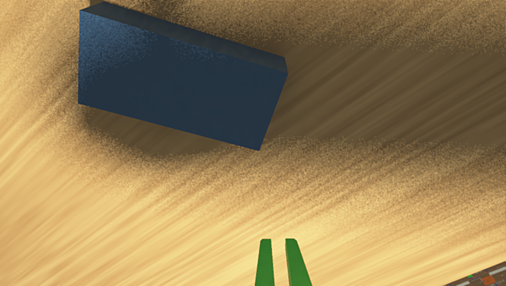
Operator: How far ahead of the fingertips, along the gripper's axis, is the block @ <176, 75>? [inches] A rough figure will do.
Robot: 2 inches
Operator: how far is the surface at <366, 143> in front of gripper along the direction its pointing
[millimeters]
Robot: 76 millimeters
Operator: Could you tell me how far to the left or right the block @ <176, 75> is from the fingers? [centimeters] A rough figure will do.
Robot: left: 4 centimeters
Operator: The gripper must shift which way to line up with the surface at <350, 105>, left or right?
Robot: right
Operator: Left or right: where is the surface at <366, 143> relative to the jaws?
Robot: right
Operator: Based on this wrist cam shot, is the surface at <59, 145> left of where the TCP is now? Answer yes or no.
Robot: yes
